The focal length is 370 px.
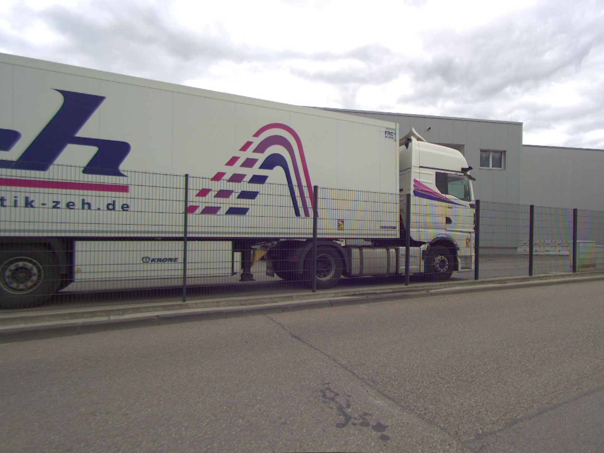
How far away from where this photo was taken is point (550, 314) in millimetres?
6384

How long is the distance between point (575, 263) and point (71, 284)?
49.9 feet

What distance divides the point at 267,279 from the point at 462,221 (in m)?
5.71

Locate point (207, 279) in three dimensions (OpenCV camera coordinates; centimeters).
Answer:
(-251, 136, 1020)

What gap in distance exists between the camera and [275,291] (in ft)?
24.4

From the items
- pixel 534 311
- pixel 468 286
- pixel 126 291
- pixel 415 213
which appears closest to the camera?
pixel 534 311

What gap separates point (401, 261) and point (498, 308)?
2911 millimetres

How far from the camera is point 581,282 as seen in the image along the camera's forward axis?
10432mm

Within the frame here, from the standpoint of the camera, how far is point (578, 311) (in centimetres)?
658

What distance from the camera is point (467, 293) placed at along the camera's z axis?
8.39m

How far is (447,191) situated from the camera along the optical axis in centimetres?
1016

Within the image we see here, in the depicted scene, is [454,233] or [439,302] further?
[454,233]

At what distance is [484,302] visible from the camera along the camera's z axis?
745 centimetres

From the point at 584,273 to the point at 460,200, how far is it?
5.71 meters

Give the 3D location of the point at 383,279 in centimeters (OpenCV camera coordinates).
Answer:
(222, 137, 993)

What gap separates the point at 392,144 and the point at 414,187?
4.14 ft

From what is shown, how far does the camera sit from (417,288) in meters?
8.30

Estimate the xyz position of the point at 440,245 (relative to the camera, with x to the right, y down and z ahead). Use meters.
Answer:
(3.81, 0.49, 9.97)

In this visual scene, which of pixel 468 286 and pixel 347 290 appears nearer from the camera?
pixel 347 290

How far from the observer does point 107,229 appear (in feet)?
22.6

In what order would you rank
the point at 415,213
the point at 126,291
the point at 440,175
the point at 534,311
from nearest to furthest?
the point at 534,311 → the point at 126,291 → the point at 415,213 → the point at 440,175

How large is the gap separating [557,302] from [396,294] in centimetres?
335

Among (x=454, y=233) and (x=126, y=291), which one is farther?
(x=454, y=233)
